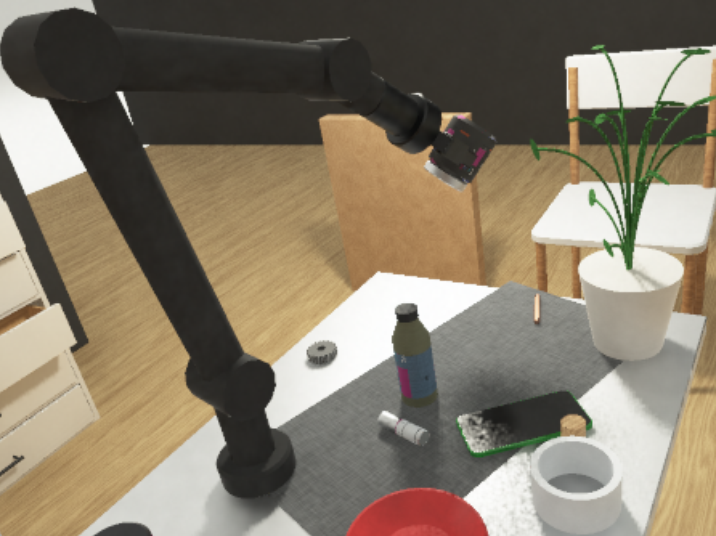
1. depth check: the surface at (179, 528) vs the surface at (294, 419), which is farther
The surface at (294, 419).
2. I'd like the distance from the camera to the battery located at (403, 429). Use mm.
Approx. 801 mm.
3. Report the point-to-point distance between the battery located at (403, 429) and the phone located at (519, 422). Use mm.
Approx. 144 mm.
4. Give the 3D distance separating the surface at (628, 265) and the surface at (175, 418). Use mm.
Approx. 1604 mm.
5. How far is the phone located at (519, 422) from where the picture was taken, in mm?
Approx. 789 mm.
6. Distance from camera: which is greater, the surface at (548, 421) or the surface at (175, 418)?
The surface at (175, 418).
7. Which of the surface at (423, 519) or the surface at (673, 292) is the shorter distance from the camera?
The surface at (423, 519).
